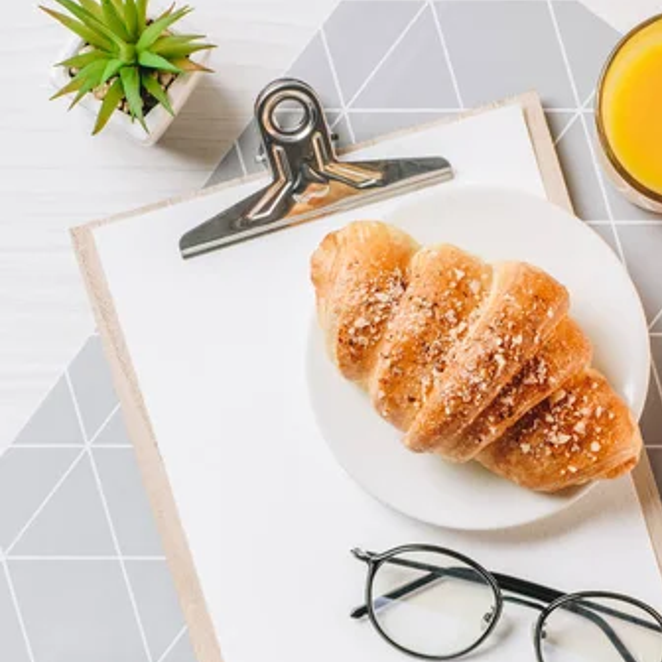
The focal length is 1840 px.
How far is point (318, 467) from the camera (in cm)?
75.2
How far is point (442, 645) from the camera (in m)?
0.753
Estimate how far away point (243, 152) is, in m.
0.758
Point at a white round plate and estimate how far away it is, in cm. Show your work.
Position in the image: (489, 241)
Endpoints: (391, 505), (572, 217)
Size in the image = sqrt((572 - 391)**2 + (505 - 217)**2) = 340 px
Actual size ~ 13.5 cm
Depth = focal length * actual size / size in the image = 1840 * 13.5 / 340 = 73.1 cm
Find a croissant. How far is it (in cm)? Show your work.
Position in the image: (469, 359)
Endpoints: (316, 253), (631, 465)
Size in the image = sqrt((631 - 316)**2 + (465 - 253)**2) = 380 px
Actual size ~ 14.5 cm
Depth = focal length * actual size / size in the image = 1840 * 14.5 / 380 = 70.2 cm
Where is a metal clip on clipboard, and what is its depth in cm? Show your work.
Position in the image: (306, 174)
Endpoints: (184, 235), (444, 158)
Size in the image = sqrt((444 - 184)**2 + (235 - 158)**2) = 271 px
Actual size ~ 11.0 cm
Depth = focal length * actual size / size in the image = 1840 * 11.0 / 271 = 74.7 cm
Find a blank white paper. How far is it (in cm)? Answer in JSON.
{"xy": [296, 582], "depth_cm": 75.4}
